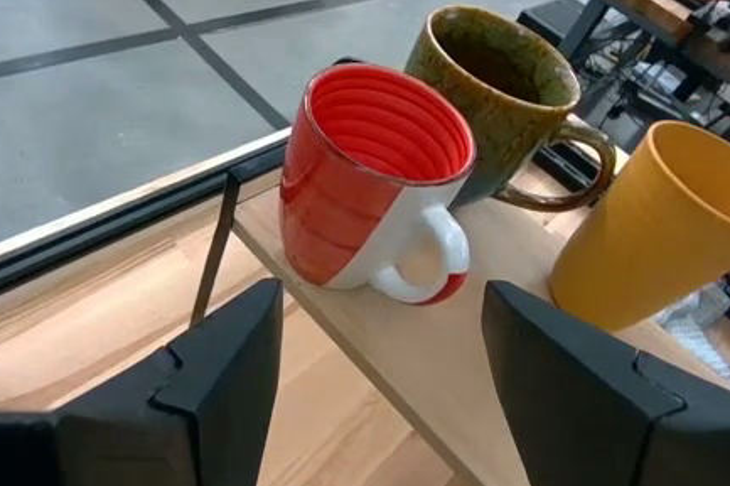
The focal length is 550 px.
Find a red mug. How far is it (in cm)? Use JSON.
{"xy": [373, 183], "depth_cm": 23.2}
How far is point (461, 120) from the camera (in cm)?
27.6
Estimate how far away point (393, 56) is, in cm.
252.4
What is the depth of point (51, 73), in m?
1.79
